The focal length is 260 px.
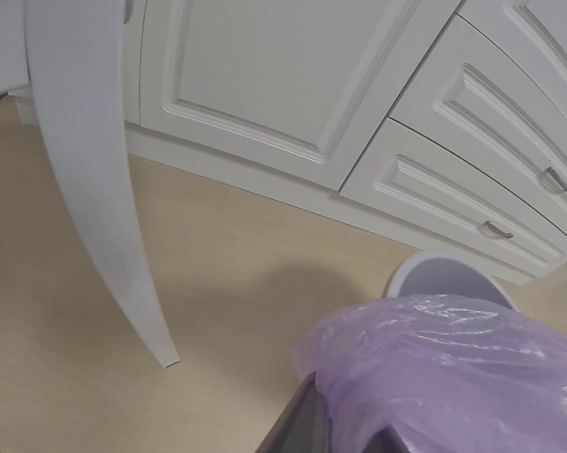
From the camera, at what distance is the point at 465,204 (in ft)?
1.49

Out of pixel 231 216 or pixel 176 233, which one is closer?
pixel 176 233

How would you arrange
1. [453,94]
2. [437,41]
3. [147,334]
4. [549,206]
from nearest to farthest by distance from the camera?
[147,334] < [437,41] < [453,94] < [549,206]

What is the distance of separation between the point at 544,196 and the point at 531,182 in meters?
0.07

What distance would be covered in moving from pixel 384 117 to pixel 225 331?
409 mm

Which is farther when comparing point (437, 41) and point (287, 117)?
point (287, 117)

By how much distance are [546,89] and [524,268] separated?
58.8cm

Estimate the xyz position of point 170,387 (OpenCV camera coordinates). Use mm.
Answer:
(-153, 202, 287)

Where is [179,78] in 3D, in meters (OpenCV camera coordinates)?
(-0.172, -0.235, 0.378)

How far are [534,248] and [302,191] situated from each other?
2.183 ft

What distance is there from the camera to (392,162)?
425mm

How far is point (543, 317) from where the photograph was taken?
1.956ft

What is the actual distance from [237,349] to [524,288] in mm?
992

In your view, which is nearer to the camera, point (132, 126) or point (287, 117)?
point (287, 117)

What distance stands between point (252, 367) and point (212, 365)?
5.6 cm

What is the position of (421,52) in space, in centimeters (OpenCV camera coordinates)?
(17.9, -24.7, 28.4)

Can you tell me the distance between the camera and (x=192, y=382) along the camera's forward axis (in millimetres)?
298

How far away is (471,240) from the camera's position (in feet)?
1.72

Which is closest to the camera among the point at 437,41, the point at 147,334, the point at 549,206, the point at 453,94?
the point at 147,334

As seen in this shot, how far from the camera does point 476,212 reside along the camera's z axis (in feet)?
1.51

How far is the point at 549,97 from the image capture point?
25.4 centimetres

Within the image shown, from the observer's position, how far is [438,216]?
19.35 inches

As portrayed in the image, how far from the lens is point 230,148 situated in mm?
461
